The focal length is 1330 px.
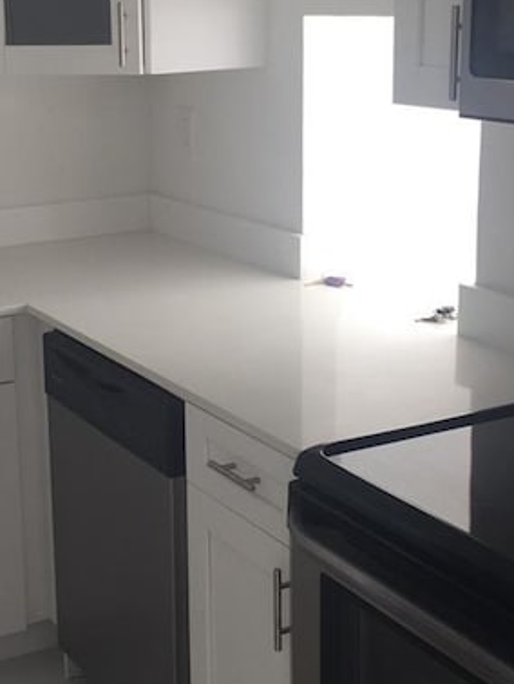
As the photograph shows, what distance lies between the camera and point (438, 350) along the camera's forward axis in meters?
2.43

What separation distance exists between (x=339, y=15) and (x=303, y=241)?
488 millimetres

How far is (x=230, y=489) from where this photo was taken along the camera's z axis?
7.10 feet

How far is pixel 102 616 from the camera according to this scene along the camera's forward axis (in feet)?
8.81

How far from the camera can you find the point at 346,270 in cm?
299

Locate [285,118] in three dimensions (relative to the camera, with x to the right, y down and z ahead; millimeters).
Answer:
(61, -500, 3007)

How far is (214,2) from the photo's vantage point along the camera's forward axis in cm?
294

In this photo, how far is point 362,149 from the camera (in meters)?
3.03

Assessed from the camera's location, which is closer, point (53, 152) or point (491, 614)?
point (491, 614)

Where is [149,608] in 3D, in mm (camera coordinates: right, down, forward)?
(-202, 501, 2466)

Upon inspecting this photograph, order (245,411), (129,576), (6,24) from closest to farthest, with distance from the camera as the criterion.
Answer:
(245,411), (129,576), (6,24)

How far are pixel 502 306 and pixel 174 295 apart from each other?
0.78 metres

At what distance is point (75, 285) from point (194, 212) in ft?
1.71

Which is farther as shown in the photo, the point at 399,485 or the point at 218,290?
the point at 218,290

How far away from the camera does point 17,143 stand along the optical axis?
11.2 ft

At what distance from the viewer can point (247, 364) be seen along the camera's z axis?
2.35 meters

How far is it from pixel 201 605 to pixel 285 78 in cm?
126

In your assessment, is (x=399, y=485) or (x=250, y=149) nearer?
(x=399, y=485)

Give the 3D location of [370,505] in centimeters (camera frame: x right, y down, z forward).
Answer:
(15, 21, 175)

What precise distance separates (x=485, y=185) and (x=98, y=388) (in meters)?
0.80

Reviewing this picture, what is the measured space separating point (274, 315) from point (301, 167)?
0.43 m

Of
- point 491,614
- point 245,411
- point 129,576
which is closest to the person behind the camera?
point 491,614

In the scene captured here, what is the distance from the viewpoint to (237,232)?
3.20 metres
